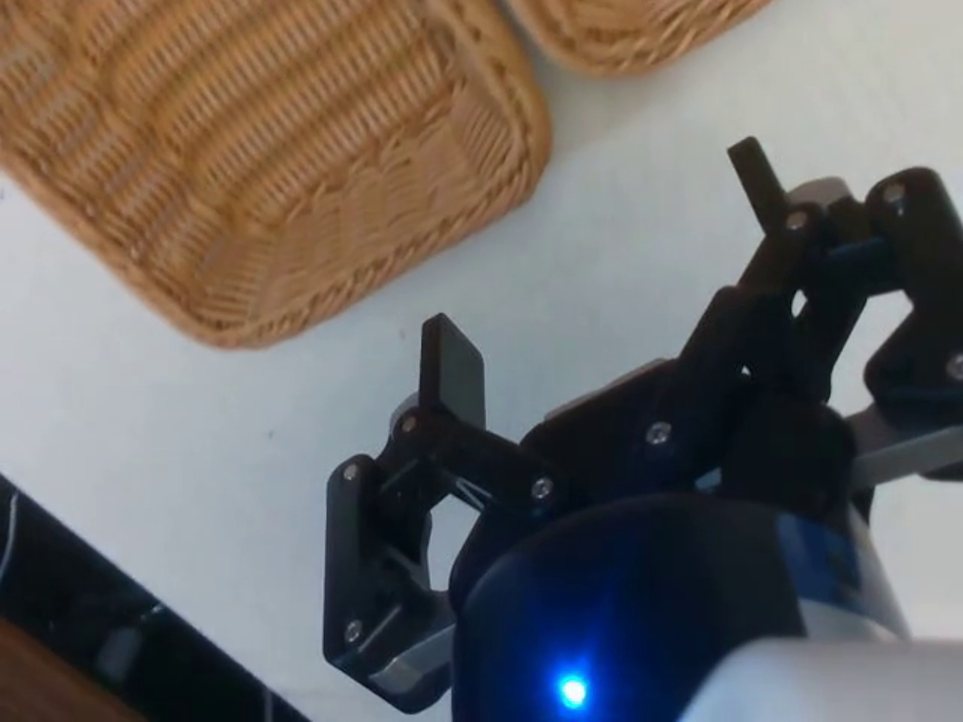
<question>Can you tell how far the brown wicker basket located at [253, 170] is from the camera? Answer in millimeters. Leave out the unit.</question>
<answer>415</answer>
